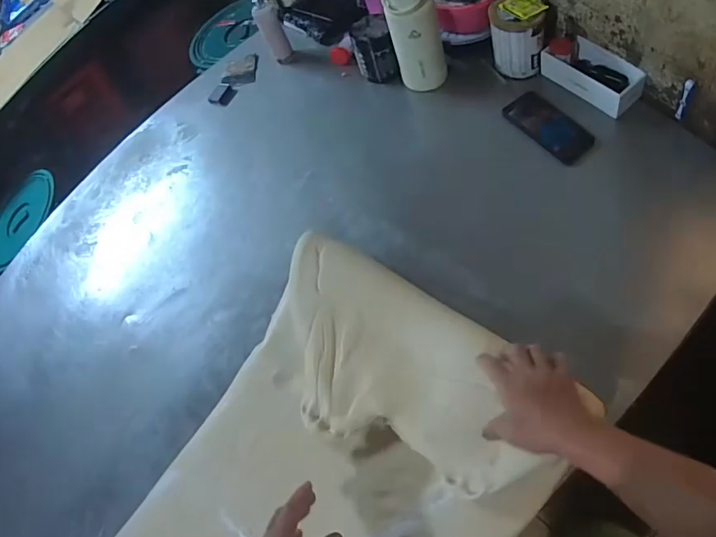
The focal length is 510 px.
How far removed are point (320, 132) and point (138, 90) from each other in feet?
4.316

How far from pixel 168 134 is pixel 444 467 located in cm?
92.6

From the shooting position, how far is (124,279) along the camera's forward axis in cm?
94.1

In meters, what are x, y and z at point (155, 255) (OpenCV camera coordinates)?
(-0.398, -0.026, 0.933)

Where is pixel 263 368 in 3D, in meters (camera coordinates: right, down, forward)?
(-0.143, 0.147, 0.732)

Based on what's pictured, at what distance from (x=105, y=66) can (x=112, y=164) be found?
0.969m

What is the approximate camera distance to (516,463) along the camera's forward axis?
0.556m

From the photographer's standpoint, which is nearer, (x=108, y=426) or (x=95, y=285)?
(x=108, y=426)

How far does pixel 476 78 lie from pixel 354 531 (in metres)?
0.825

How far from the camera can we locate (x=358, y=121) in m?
0.966

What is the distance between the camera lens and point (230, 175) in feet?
3.203

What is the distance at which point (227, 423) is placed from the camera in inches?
28.07

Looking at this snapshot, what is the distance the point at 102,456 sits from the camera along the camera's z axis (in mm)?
788

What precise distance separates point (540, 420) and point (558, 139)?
18.81 inches

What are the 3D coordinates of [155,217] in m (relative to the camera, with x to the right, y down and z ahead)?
(-0.421, -0.103, 0.981)

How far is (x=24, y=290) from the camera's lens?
1.014 m

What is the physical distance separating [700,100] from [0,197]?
7.907 ft

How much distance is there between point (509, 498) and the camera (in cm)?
54.8

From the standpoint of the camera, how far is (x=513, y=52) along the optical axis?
0.840m
